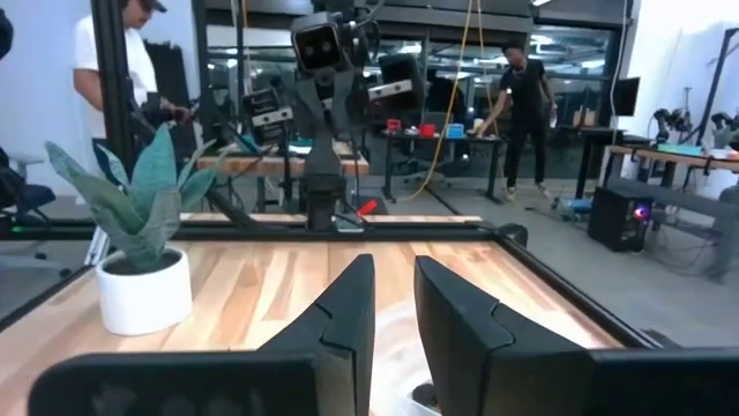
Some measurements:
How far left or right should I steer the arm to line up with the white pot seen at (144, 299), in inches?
10.4 in to the left
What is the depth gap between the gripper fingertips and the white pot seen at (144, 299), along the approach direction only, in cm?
26.2 cm
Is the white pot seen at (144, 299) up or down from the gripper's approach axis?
down
